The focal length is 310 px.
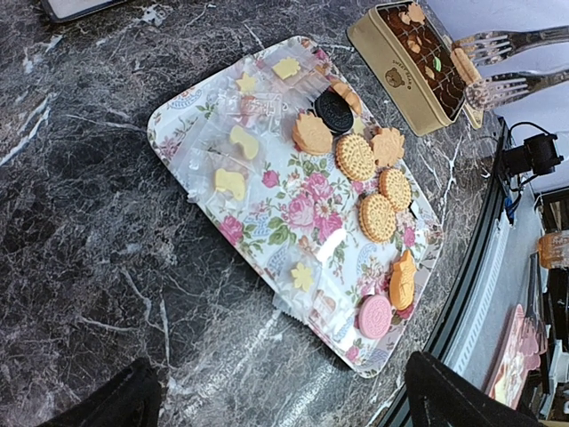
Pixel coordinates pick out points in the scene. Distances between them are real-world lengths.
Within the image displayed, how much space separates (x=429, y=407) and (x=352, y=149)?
244 millimetres

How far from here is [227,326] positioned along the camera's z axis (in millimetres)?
209

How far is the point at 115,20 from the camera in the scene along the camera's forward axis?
0.200m

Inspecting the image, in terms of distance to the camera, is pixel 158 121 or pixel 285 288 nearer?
pixel 158 121

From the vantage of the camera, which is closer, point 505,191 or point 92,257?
point 92,257

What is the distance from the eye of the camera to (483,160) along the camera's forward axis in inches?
19.98

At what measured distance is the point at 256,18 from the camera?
0.907 feet

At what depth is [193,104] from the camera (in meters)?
0.215

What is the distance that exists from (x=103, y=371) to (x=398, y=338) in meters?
0.261

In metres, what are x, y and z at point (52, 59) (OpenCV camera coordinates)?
(-0.173, -0.120, 0.170)

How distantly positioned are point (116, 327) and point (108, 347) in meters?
0.015

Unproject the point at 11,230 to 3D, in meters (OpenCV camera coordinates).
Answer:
(-0.172, 0.010, 0.145)

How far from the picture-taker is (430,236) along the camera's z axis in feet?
1.136

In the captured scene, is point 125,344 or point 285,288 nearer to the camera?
point 125,344

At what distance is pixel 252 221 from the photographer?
23.0 cm

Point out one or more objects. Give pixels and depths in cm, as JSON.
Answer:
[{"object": "tray", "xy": [293, 205], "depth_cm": 25.2}]

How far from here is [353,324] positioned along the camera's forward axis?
263 mm

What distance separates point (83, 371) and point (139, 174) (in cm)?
14.0
